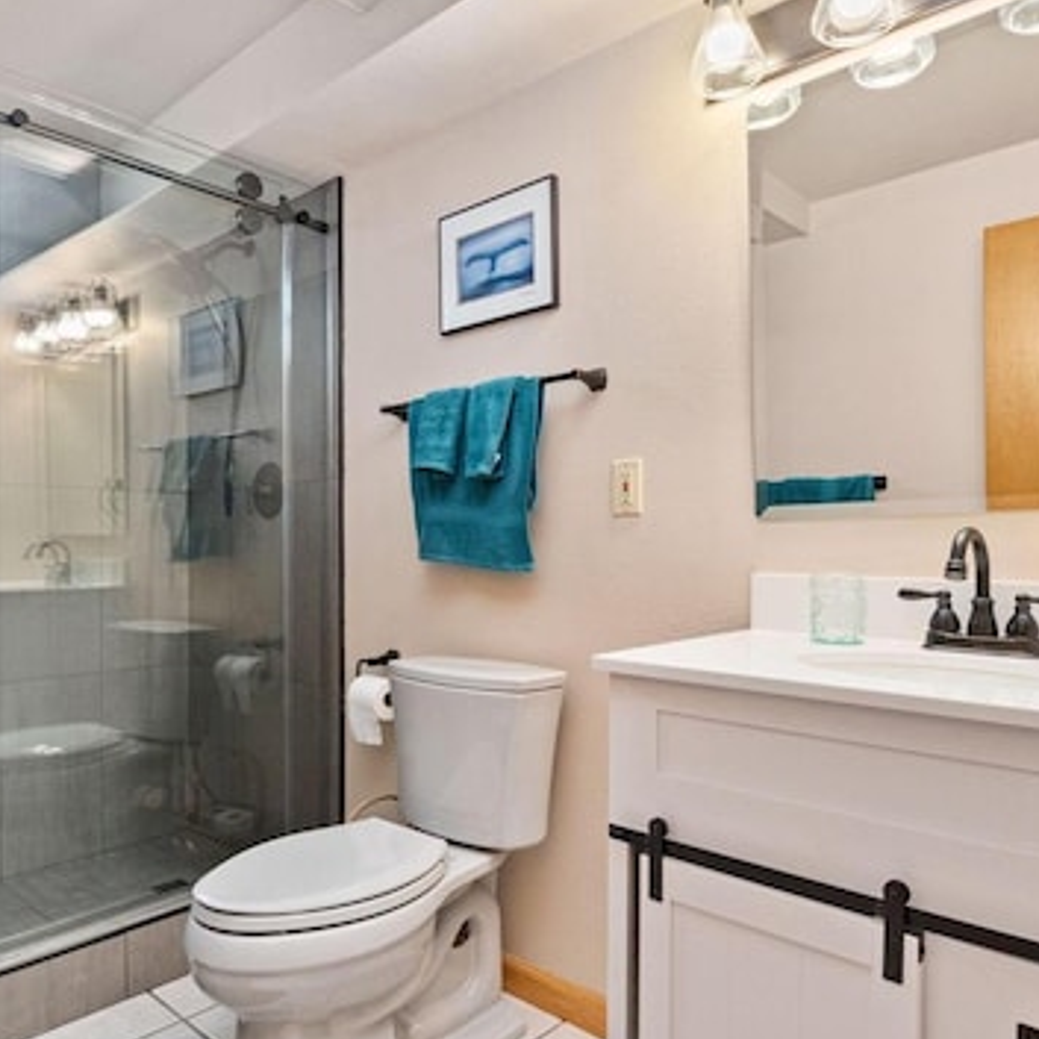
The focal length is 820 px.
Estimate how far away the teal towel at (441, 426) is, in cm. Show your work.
Opposite edges: (453, 388), (443, 476)
Actual size ≈ 20.4 cm
Apparent size = √((453 − 443)² + (476 − 388)²) = 89 px
Distance = focal length × actual size / apparent size = 820 × 20.4 / 89 = 188.0 cm
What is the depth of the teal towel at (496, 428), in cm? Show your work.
Opposite edges: (500, 378), (500, 479)
Actual size ≈ 22.1 cm
Apparent size = 479 − 378 = 101 px
Distance = focal length × actual size / apparent size = 820 × 22.1 / 101 = 179.4 cm
